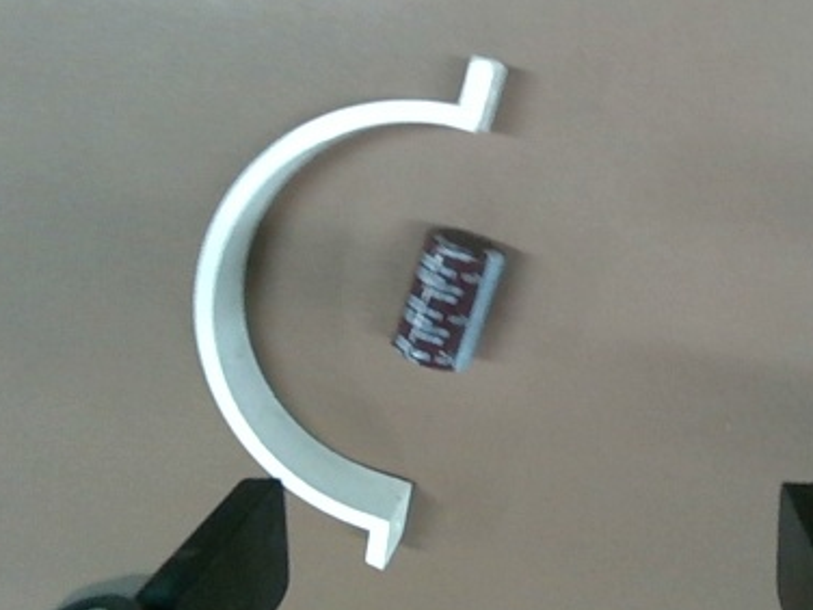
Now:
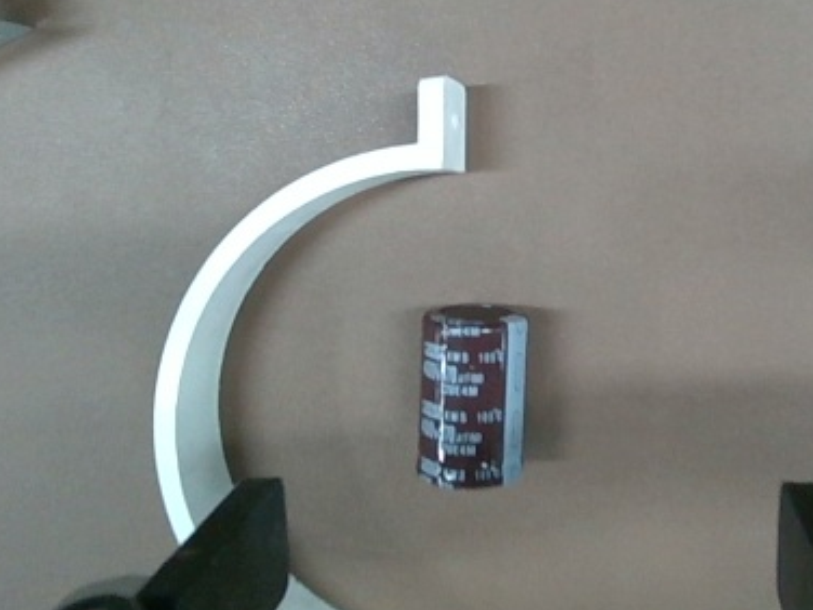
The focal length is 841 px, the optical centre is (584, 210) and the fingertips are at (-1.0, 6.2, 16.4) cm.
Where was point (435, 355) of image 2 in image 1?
[429, 265]
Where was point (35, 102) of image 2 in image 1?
out of view
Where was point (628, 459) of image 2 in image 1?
[549, 377]
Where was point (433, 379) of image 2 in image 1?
[423, 282]
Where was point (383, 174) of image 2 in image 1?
[427, 121]
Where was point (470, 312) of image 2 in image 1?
[462, 239]
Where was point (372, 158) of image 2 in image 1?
[421, 106]
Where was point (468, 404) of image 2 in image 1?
[445, 308]
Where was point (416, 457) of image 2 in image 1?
[393, 332]
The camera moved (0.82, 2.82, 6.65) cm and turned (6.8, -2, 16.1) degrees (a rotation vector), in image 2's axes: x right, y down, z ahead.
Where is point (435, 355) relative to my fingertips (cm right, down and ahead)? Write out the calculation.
Match in image 1: (429, 265)
Lens distortion: small
Without the rotation = (429, 265) rotated by (-6.8, 2, -16.1) degrees = (492, 402)
Parallax in x = 492 - 435 = 57 px
Pixels from centre = 492 - 584 = -92 px
Depth = (focal length * move right - pixels from centre * move ahead) / parallax = (841 * 0.82 - (-92) * 6.65) / 57 = (689.62 - (-611.8)) / 57 = 1301.42 / 57 = 22.8 cm
Right of the camera = (x - centre x) * depth / focal length = (435 - 584) * 22.8 / 841 = -4.0 cm
Down from the camera = (y - centre y) * depth / focal length = (355 - 210) * 22.8 / 841 = 3.9 cm
From the fingertips = (right, down, depth) - fingertips = (-4.0, 3.9, 22.8) - (-1.0, 6.2, 16.4) = (-3.0, -2.3, 6.4) cm
Would the fingertips close on that exact spot? no
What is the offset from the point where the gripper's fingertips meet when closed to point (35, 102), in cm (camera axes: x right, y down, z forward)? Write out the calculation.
Match in image 1: out of view, so can't triangulate
Estimated depth: about 25.7 cm
Right of the camera: about -17.0 cm
Down from the camera: about -3.3 cm
From the fingertips = (right, down, depth) - fingertips = (-17.0, -3.3, 25.7) - (-1.0, 6.2, 16.4) = (-16.0, -9.5, 9.3) cm
Would the fingertips close on that exact spot? no
